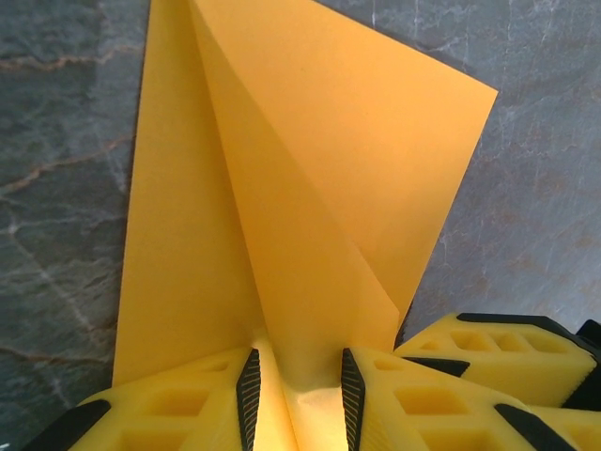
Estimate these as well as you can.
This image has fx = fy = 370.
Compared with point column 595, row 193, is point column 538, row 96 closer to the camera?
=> Yes.
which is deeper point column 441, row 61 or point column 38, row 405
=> point column 441, row 61
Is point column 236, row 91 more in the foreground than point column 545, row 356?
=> Yes.
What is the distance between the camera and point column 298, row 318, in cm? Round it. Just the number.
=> 9
